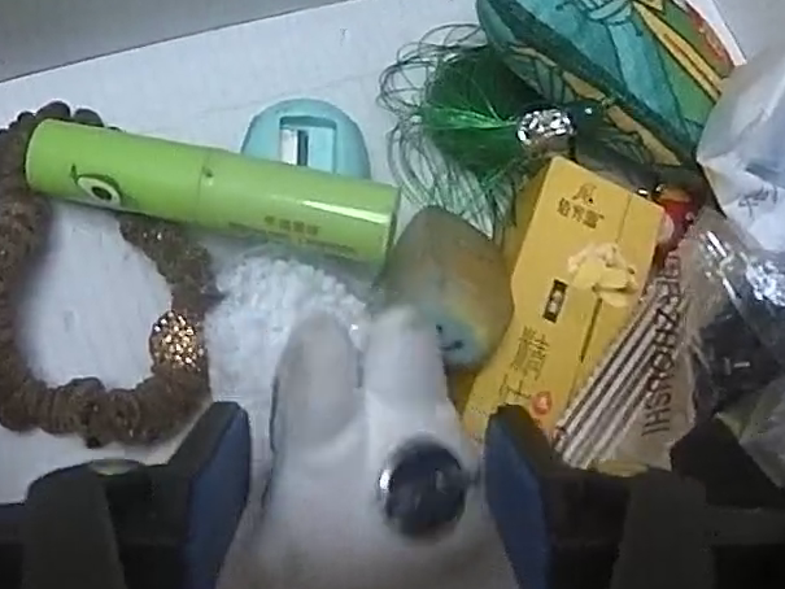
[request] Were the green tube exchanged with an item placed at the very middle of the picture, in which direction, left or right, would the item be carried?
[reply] Left.
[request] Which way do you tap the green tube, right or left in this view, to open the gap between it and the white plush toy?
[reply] Left.
